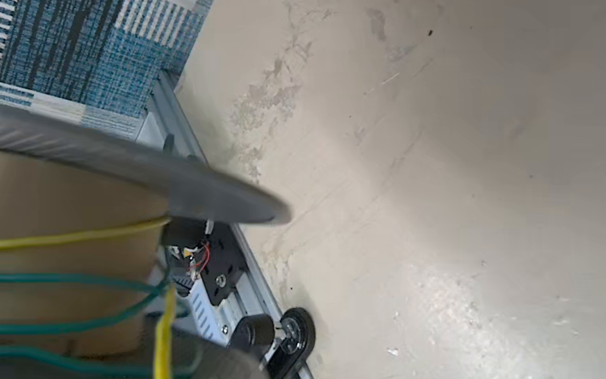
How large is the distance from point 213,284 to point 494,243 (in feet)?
1.08

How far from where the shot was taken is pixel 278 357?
449 millimetres

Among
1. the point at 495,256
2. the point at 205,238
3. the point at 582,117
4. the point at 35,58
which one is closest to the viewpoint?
the point at 582,117

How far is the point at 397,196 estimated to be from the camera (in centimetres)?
39.1

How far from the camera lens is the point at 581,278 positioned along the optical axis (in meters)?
0.29

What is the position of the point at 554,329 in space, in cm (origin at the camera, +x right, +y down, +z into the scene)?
(13.9, 7.3, 30.2)

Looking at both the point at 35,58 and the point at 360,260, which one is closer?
the point at 360,260

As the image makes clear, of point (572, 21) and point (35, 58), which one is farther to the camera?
point (35, 58)

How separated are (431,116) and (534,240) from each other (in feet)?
0.36

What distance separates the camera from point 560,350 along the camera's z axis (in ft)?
0.98

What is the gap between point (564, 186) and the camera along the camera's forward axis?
306 mm

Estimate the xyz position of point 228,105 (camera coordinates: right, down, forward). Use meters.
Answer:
(-0.100, -0.104, 0.598)

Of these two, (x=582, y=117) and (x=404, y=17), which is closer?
(x=582, y=117)

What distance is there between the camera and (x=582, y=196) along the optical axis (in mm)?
299

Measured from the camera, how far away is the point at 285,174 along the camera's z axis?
19.54 inches

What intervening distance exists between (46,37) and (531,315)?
0.70 m

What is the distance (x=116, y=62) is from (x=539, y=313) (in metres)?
0.68

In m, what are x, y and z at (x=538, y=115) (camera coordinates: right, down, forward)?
(0.145, -0.046, 0.321)

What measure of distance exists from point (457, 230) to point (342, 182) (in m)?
0.12

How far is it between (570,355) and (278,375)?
0.790 feet

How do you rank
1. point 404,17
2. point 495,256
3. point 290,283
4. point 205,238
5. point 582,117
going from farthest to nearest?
point 205,238
point 290,283
point 404,17
point 495,256
point 582,117

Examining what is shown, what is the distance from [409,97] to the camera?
39.4 centimetres

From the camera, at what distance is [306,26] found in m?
0.50
